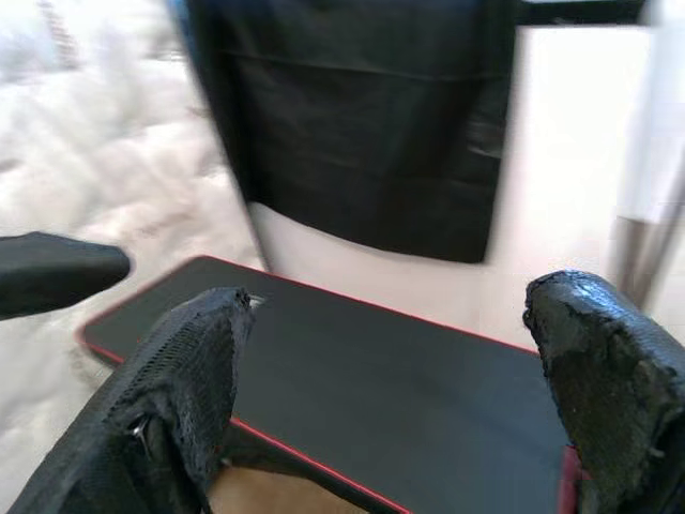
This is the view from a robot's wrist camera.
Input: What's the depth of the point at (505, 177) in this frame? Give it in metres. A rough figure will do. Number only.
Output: 0.78
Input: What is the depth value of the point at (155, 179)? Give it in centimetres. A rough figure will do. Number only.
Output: 89
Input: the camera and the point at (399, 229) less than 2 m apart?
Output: Yes
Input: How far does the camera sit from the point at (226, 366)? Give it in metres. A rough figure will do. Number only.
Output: 0.09
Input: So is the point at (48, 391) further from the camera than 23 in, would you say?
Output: Yes
